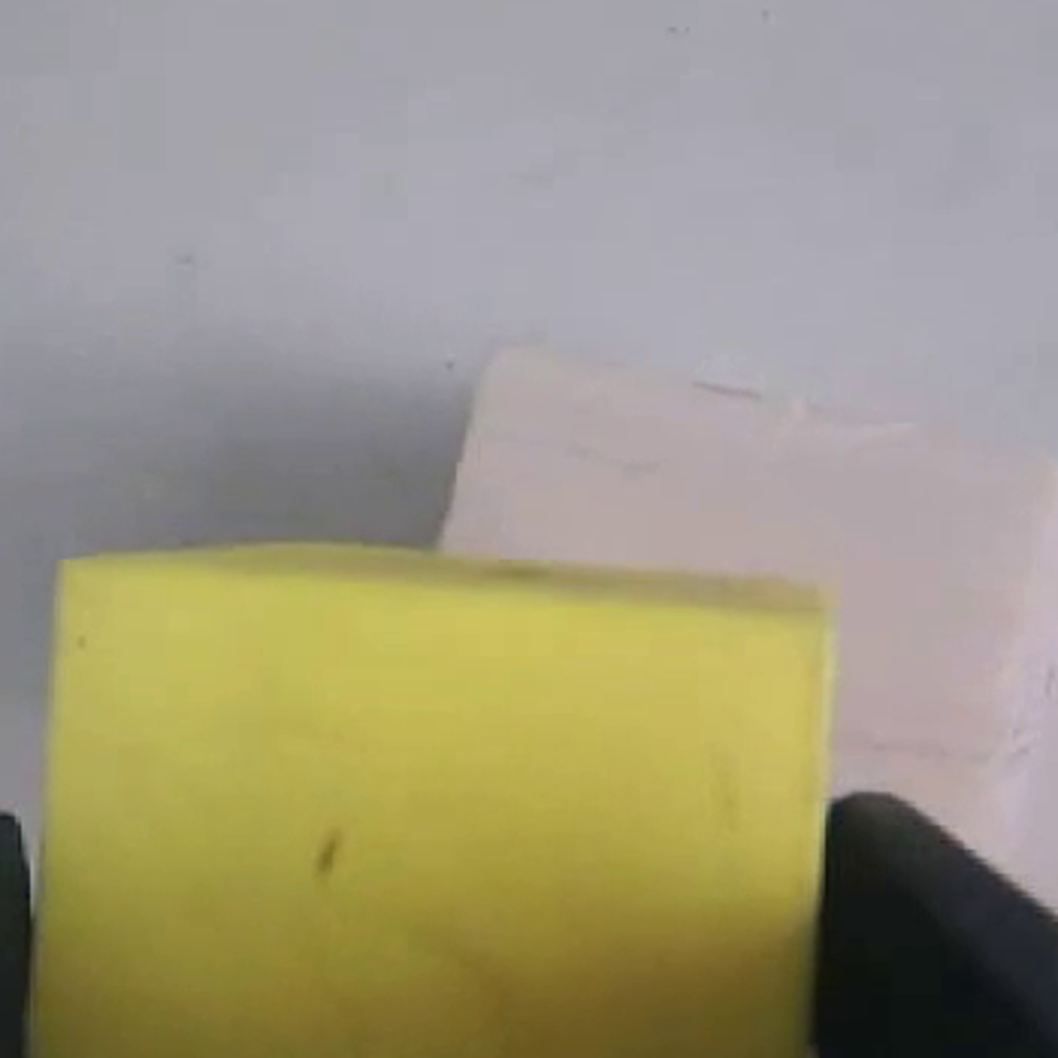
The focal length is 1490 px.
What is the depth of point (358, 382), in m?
0.325
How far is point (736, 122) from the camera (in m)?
0.286
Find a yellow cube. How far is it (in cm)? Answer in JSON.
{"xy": [430, 860], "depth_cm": 10.1}
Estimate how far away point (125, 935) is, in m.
0.104
